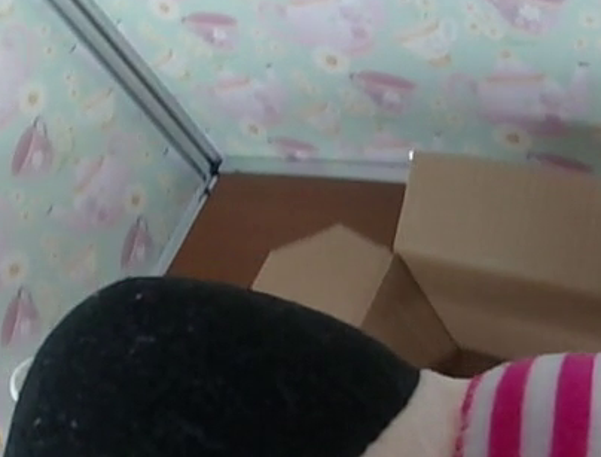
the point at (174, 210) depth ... 33.0 inches.
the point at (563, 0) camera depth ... 16.6 inches.
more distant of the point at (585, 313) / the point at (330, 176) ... The point at (330, 176).
